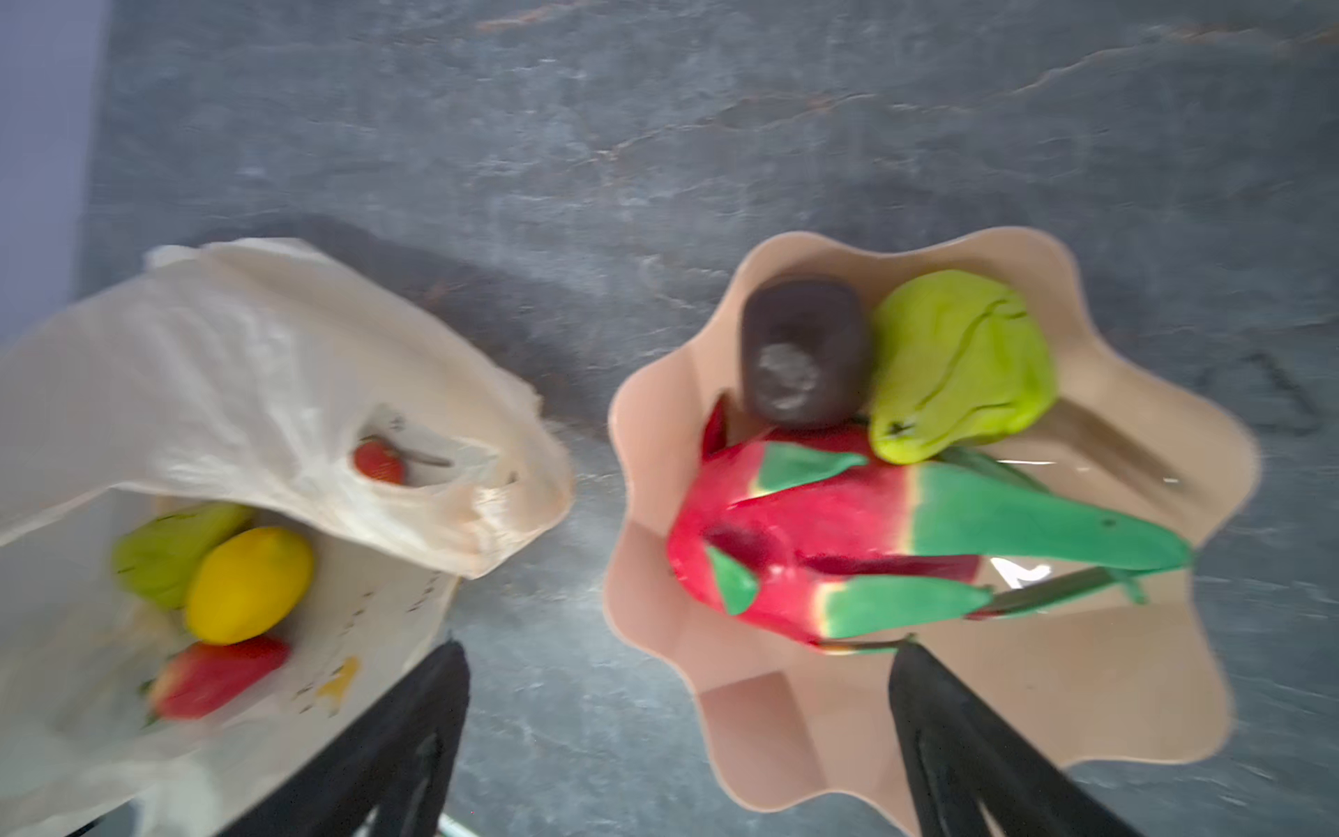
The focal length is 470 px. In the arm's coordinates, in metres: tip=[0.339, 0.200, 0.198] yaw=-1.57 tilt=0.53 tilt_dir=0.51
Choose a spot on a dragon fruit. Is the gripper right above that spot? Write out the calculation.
Dragon fruit: pixel (797, 536)
Where the gripper would land: (736, 540)
Error right in the image ≈ 0.023 m
Error up in the image ≈ 0.003 m
Image right, in the arm's axes = (cos(yaw), sin(yaw)) = (cos(-1.57), sin(-1.57)) = (0.001, -1.000)
Image up, in the arm's axes = (-sin(yaw), cos(yaw)) = (1.000, 0.001)
Move = error right * image right + error up * image up = 0.023 * (0.001, -1.000) + 0.003 * (1.000, 0.001) = (0.003, -0.023) m
Target = tip + move = (0.339, 0.200) + (0.003, -0.023) = (0.342, 0.177) m
Distance to move = sqrt(0.003^2 + (-0.023)^2) = 0.023 m
Lined up (within 0.02 m)? 0.023 >= 0.02, so no
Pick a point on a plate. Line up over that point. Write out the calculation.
Plate: pixel (1051, 710)
Where the gripper would land: (736, 540)
Error right in the image ≈ 0.127 m
Error up in the image ≈ -0.075 m
Image right, in the arm's axes = (cos(yaw), sin(yaw)) = (cos(-1.57), sin(-1.57)) = (0.001, -1.000)
Image up, in the arm's axes = (-sin(yaw), cos(yaw)) = (1.000, 0.001)
Move = error right * image right + error up * image up = 0.127 * (0.001, -1.000) + (-0.075) * (1.000, 0.001) = (-0.075, -0.127) m
Target = tip + move = (0.339, 0.200) + (-0.075, -0.127) = (0.264, 0.073) m
Distance to move = sqrt((-0.075)^2 + (-0.127)^2) = 0.147 m
Lined up already (within 0.02 m)? 0.147 >= 0.02, so no
